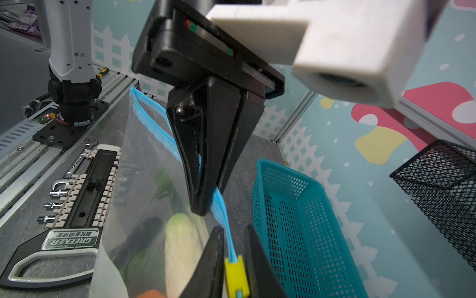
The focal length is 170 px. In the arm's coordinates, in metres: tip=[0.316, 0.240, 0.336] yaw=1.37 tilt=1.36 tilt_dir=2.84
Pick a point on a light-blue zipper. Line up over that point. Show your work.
Light-blue zipper: at (219, 212)
Going straight down, the gripper lands at: (232, 237)
Gap right in the image: about -0.006 m
Gap up in the image: about 0.016 m
Image right, in the arm's axes = (cos(yaw), sin(yaw)) = (cos(1.37), sin(1.37)) = (0.199, 0.980)
Image up, in the arm's axes = (-sin(yaw), cos(yaw)) = (-0.980, 0.199)
Move = gap right * image right + gap up * image up = -0.006 * (0.199, 0.980) + 0.016 * (-0.980, 0.199) = (-0.017, -0.003) m
Target = tip + move = (0.316, 0.240) + (-0.017, -0.003) = (0.299, 0.237) m
Length of the move = sqrt((-0.017)^2 + (-0.003)^2) = 0.017 m
Lined up to begin with (within 0.02 m)? 0.017 < 0.02, so yes
